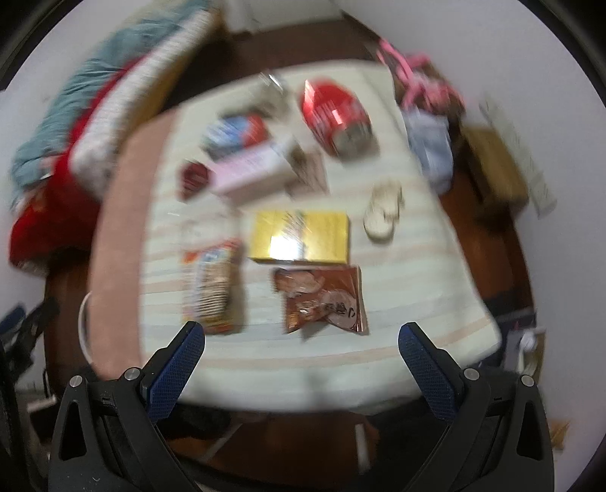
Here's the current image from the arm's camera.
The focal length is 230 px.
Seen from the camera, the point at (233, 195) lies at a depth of 27 cm.
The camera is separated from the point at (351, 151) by 27 cm.
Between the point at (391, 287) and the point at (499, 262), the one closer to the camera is the point at (391, 287).
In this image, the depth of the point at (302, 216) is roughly 26 cm.
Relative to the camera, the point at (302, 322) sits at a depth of 21 cm.
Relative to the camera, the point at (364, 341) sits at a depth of 22 cm.
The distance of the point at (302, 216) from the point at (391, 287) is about 12 cm.
